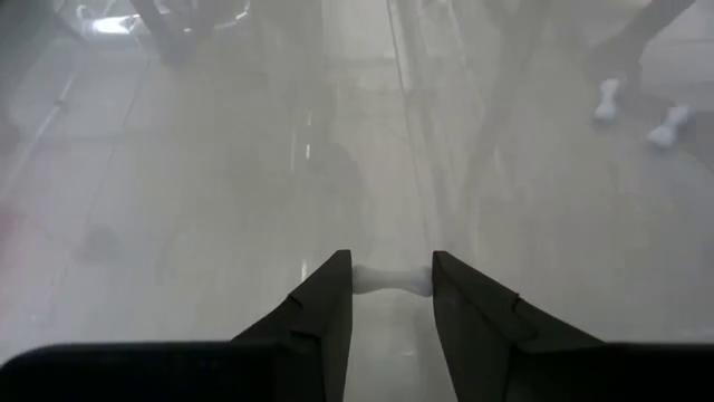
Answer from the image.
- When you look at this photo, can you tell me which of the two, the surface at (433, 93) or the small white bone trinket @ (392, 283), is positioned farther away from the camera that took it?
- the surface at (433, 93)
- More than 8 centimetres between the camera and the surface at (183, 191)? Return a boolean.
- true
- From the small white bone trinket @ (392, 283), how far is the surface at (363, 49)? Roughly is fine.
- 13 centimetres
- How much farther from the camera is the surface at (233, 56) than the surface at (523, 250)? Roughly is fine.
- 6 centimetres
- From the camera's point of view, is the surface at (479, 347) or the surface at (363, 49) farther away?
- the surface at (363, 49)
